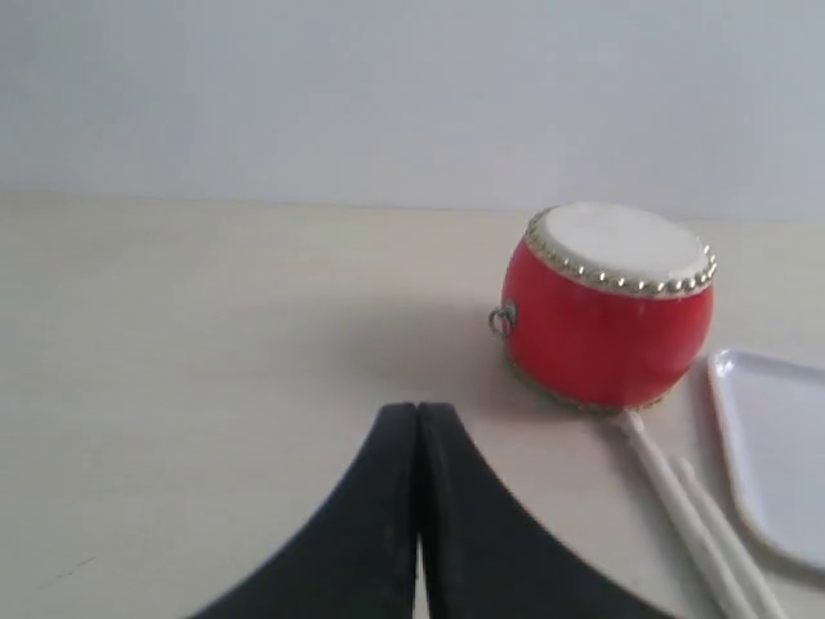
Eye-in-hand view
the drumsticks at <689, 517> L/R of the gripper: Right.
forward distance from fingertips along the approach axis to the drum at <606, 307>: 25.2 cm.
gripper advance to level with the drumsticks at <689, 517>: 18.9 cm.
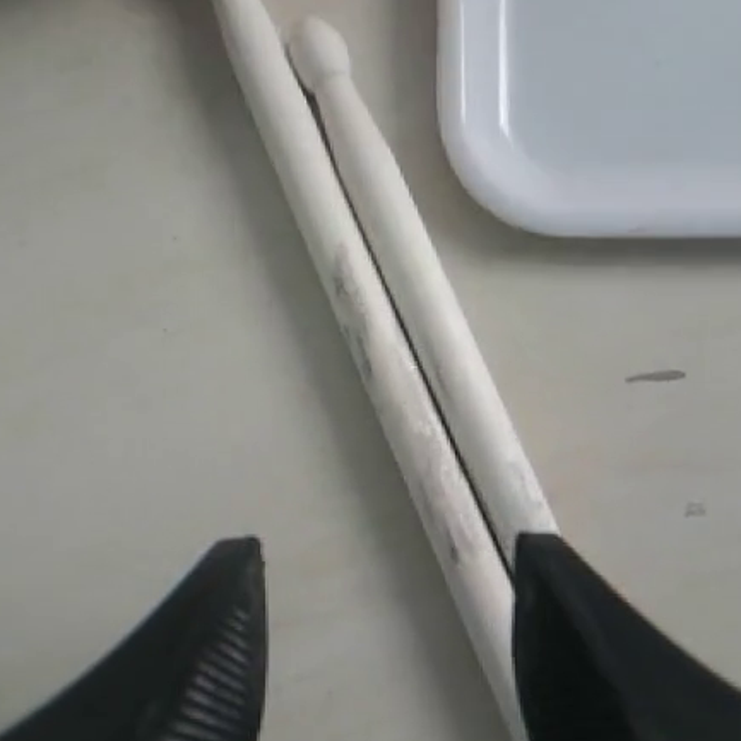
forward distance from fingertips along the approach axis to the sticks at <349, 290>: 9.7 cm.
